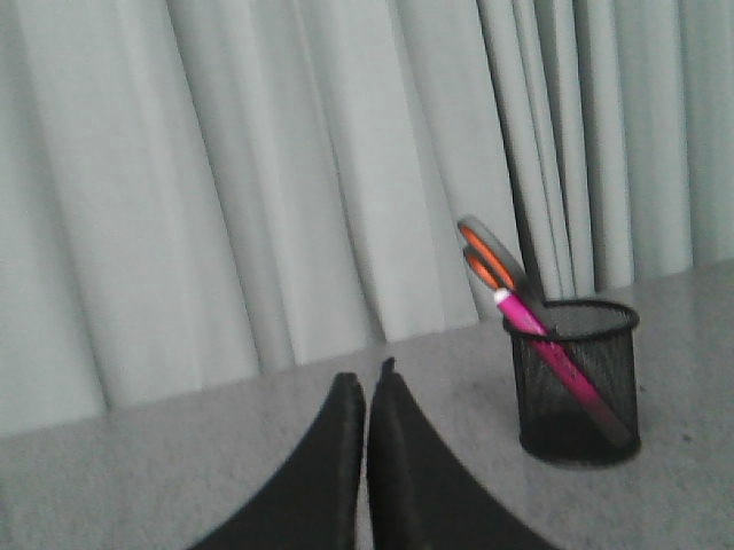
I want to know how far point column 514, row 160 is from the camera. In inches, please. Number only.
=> 29.6
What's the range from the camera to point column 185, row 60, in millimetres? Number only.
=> 590
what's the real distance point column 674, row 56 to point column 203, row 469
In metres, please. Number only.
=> 0.797
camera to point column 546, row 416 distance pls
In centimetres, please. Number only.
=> 37.7
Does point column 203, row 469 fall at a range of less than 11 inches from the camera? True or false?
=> False.
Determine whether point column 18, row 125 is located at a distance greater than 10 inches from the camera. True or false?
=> True.
